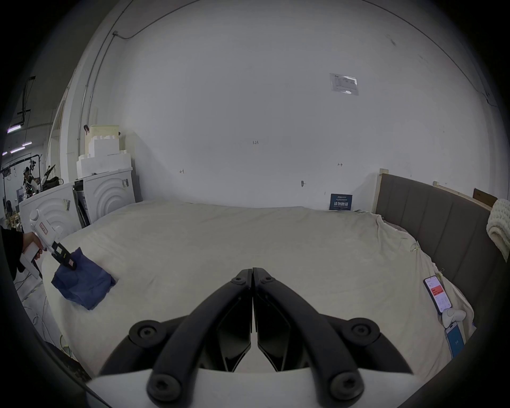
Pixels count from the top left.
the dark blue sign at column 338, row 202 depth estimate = 102 cm
